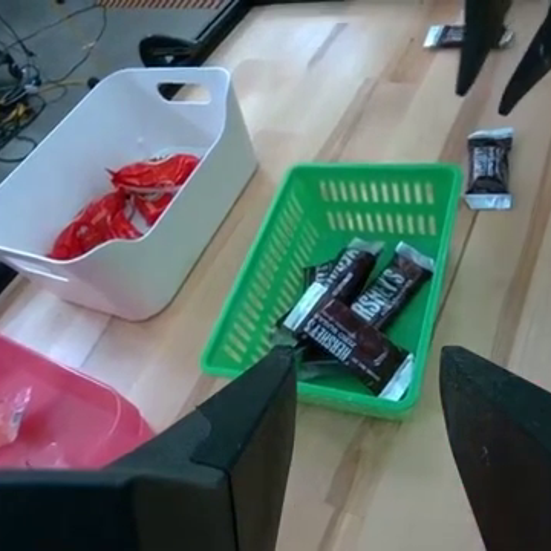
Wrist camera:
> If you faced the camera, which of your ears, right or left, would be farther from the green bin seen at <386, 204>?
A) left B) right
B) right
> Does hugging the left side of the frame give less or more clearance from the white bin seen at <124, 127> than hugging the right side?
A) less B) more
A) less
